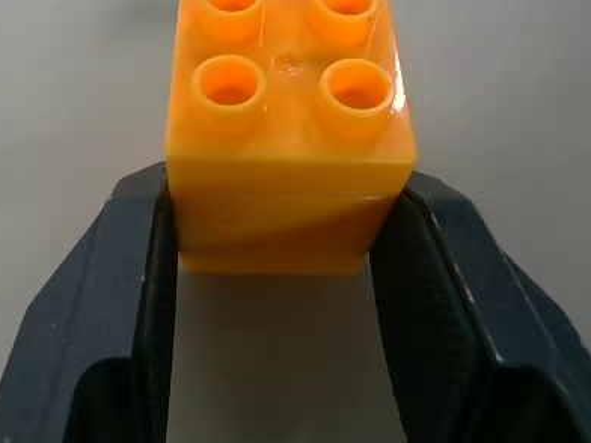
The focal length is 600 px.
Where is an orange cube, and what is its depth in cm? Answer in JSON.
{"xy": [288, 121], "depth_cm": 7.8}
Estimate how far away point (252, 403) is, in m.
0.081
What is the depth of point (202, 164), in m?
0.076
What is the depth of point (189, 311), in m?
0.087
